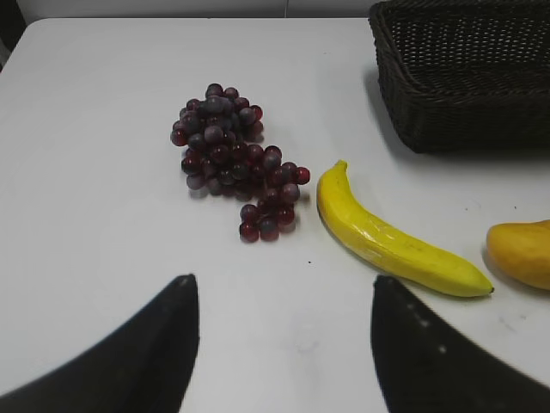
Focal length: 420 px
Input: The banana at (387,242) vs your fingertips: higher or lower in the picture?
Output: The banana at (387,242) is higher in the picture.
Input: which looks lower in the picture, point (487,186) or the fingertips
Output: The fingertips are lower in the picture.
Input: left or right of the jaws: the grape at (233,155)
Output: I'd say left.
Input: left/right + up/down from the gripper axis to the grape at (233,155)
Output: Aligning the claw with the grape at (233,155) in the gripper frame takes 1.8in to the left and 1.4in down.
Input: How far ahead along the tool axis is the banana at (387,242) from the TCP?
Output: Still 9.0in.
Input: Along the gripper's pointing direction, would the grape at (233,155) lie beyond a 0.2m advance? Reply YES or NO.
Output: YES
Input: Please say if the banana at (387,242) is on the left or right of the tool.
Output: Right, as far as I can tell.
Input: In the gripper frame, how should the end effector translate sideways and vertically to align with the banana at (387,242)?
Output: It's 3.6in to the right and 3.8in down in the gripper's frame.
